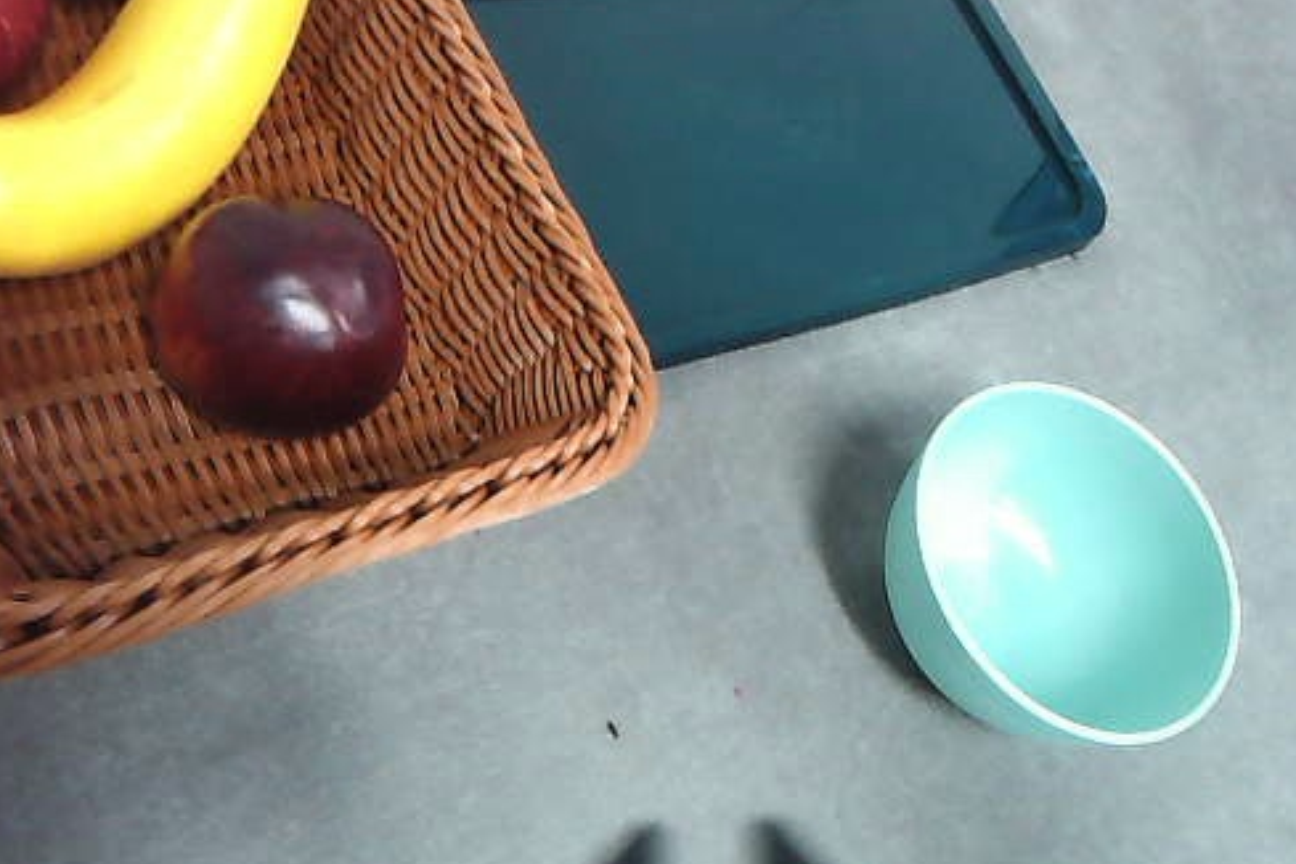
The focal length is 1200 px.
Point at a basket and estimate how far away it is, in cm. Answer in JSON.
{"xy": [46, 518], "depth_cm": 30.4}
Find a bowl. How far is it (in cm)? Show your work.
Pixel: (1058, 565)
Endpoints: (889, 540), (1236, 585)
Span in the image = sqrt((1236 - 889)^2 + (585 - 540)^2) = 350 px
True span: about 12.1 cm
Depth = focal length * true span / span in the image = 1200 * 12.1 / 350 = 41.5 cm
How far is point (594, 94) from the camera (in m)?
0.44
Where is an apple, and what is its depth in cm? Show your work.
Pixel: (276, 314)
Endpoints: (152, 312), (403, 321)
Span in the image = sqrt((403 - 152)^2 + (321 - 312)^2) = 251 px
True span: about 5.9 cm
Depth = focal length * true span / span in the image = 1200 * 5.9 / 251 = 28.2 cm
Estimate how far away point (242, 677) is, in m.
0.32
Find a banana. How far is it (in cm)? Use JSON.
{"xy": [51, 186], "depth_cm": 29.3}
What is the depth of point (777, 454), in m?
0.41
